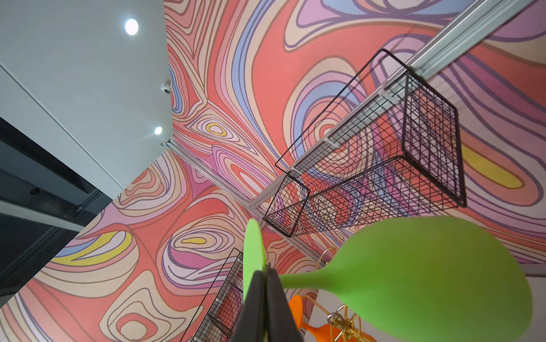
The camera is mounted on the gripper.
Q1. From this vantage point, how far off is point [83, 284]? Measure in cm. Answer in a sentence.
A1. Point [83, 284] appears at a camera distance of 65.5 cm.

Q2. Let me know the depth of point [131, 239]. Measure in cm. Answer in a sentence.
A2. The distance from the camera to point [131, 239] is 74.7 cm.

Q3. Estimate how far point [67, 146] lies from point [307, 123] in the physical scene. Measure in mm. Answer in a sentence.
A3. Point [307, 123] and point [67, 146] sit about 2289 mm from each other.

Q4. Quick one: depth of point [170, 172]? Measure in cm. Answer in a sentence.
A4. From where the picture was taken, point [170, 172] is about 88.4 cm away.

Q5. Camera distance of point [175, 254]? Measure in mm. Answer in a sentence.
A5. Looking through the camera, point [175, 254] is about 779 mm away.

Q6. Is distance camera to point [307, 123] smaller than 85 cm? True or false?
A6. true

